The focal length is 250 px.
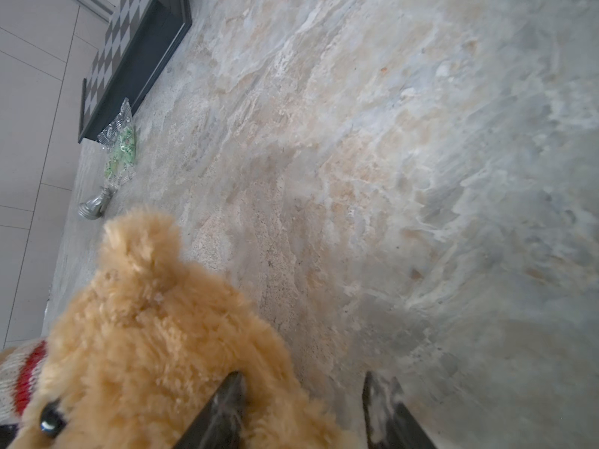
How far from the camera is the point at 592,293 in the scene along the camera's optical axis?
8.1 cm

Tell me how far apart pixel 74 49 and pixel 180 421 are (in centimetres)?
78.8

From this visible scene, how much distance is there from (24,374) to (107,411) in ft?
0.388

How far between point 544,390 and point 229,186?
0.206 m

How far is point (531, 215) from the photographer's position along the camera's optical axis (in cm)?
9.4

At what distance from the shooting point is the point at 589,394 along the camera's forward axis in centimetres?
7.6

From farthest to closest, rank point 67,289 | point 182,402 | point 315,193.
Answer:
point 67,289, point 315,193, point 182,402

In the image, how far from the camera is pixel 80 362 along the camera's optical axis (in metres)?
0.092

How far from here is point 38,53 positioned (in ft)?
1.761

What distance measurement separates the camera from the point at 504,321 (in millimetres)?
92

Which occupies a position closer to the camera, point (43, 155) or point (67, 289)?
point (67, 289)

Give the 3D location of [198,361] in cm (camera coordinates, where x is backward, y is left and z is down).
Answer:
(-8.7, 3.6, 4.6)

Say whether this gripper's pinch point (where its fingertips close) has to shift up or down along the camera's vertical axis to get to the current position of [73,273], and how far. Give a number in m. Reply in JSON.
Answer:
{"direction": "down", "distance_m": 0.025}

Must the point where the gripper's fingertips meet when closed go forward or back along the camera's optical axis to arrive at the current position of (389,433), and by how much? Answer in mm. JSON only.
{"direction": "back", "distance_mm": 25}

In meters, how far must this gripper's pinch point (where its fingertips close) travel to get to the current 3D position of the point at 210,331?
0.037

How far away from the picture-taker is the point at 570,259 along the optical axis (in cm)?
8.5

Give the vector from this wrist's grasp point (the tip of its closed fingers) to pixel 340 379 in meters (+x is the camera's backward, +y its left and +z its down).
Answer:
(-0.033, -0.022, 0.017)

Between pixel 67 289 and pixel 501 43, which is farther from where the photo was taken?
pixel 67 289

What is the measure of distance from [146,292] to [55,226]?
2.279 feet

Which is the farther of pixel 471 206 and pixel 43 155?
pixel 43 155

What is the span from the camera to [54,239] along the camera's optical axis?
0.580 metres

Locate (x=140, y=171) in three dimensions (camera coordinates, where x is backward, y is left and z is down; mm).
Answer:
(-328, 204, -63)

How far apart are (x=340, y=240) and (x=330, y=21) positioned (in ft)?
0.446

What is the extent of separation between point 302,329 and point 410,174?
0.096 meters

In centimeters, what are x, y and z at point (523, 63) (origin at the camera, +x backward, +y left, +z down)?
(-10.5, -8.9, -5.9)

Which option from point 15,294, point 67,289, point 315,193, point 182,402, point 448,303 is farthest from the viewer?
point 15,294

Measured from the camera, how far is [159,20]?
29.6 centimetres
